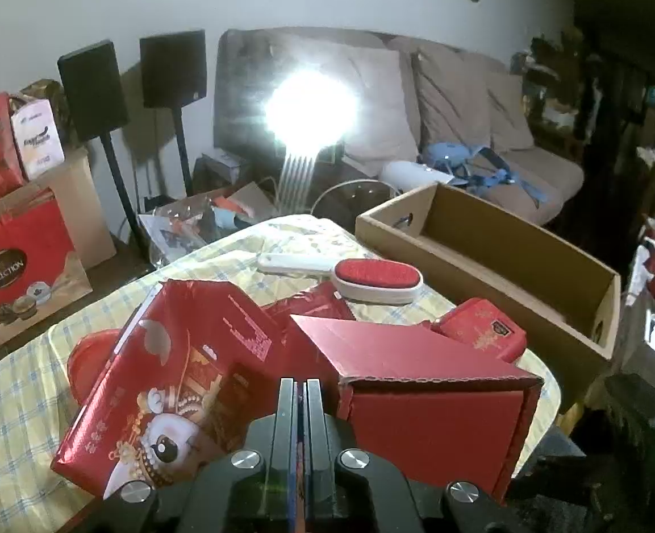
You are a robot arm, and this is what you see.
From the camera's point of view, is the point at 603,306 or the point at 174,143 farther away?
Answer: the point at 174,143
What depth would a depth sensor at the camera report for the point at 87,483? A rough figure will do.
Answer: around 121 mm
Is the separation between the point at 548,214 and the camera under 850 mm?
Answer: no
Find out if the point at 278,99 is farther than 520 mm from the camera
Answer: yes
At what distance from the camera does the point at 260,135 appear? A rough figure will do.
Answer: around 1156 mm
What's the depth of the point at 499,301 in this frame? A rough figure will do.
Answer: around 436 mm
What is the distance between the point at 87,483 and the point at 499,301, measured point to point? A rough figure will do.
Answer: around 477 mm
